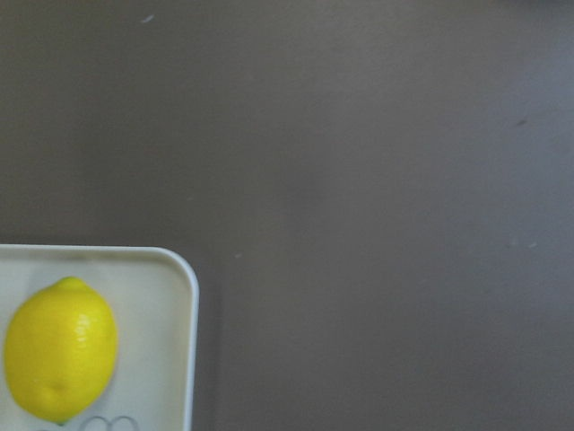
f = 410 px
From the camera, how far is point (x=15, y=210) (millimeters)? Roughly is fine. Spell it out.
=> Three hundred ten millimetres
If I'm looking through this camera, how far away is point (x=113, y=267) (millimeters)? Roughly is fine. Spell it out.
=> Three hundred seven millimetres
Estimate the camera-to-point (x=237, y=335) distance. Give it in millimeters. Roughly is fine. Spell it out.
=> Three hundred five millimetres
